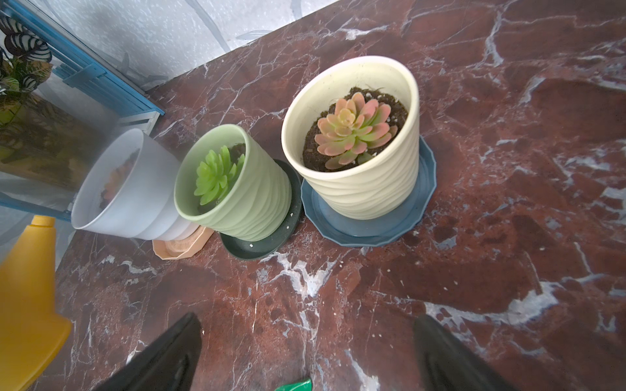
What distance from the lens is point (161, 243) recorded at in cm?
35.3

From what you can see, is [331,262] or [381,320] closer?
[381,320]

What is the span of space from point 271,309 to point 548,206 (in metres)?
0.260

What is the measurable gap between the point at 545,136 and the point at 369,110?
15.9 cm

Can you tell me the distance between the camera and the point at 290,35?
426 millimetres

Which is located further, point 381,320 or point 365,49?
point 365,49

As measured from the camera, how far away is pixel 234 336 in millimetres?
248

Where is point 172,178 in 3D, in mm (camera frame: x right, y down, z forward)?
(-168, -23, 277)

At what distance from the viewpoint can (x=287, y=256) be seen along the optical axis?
255mm

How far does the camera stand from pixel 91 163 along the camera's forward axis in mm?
494

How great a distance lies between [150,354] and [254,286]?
0.653ft

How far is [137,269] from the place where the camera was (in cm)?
37.4

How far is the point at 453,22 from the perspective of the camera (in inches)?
10.64

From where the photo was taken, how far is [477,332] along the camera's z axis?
0.162 metres

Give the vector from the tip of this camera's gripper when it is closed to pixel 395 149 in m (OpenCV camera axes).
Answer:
(0.056, -0.079, 0.042)

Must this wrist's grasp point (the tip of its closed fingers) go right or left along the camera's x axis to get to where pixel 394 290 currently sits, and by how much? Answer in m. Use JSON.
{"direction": "right", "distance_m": 0.078}

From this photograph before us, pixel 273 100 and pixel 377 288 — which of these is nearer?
pixel 377 288

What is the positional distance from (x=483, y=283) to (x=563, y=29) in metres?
0.243

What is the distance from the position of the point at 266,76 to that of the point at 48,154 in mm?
468

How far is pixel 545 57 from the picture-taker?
21.0cm

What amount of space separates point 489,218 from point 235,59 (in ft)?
1.761

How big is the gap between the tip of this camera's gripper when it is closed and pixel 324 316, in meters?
0.133

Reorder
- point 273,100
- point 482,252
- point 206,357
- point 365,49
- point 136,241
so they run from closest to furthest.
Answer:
point 482,252
point 206,357
point 365,49
point 273,100
point 136,241

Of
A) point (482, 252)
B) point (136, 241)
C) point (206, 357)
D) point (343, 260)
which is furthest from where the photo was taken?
point (136, 241)

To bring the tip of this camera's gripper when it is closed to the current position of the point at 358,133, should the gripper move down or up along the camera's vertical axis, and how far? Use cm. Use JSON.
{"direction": "up", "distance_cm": 9.7}

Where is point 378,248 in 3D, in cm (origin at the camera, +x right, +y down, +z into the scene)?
(7.1, 4.7, 21.4)

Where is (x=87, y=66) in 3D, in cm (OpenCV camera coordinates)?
(-45.0, -25.3, 45.3)
